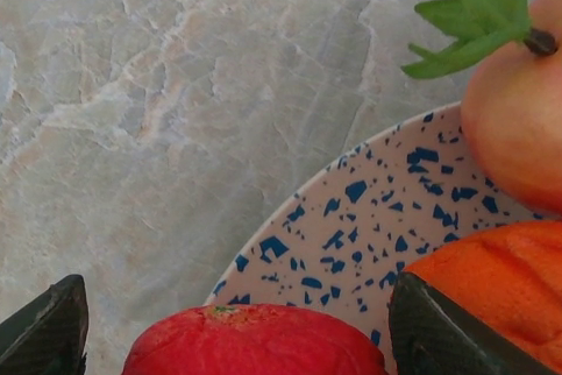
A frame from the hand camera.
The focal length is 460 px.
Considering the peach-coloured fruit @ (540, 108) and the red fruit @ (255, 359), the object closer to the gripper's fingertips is the red fruit.
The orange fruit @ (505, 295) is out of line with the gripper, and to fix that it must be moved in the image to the left.
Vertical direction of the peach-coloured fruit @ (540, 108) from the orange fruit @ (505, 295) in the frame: up
